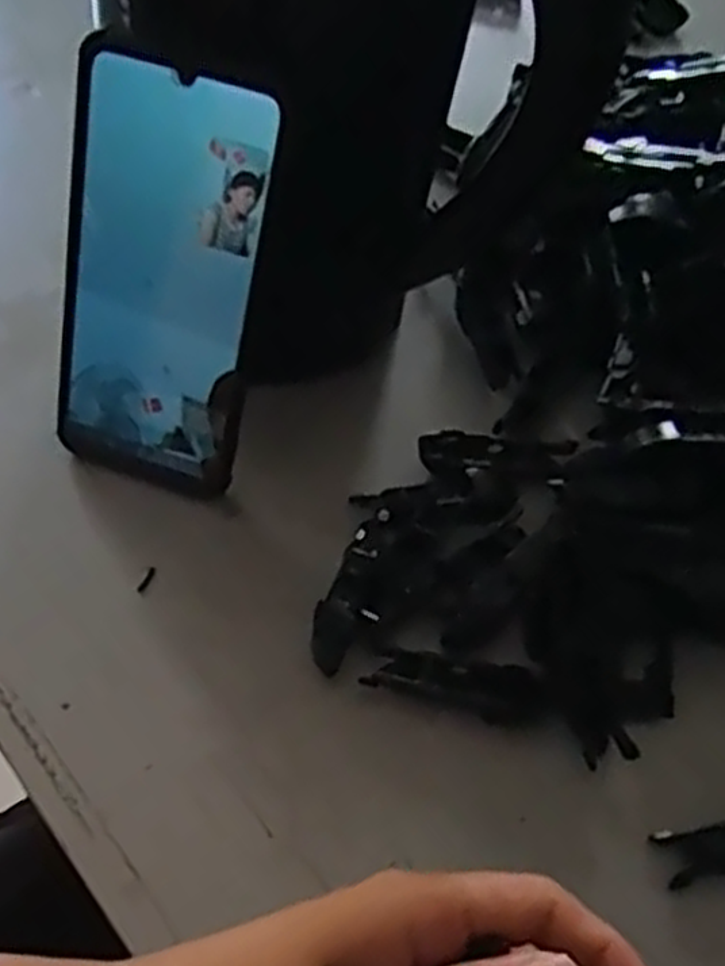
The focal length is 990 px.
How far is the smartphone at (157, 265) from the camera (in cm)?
38.4
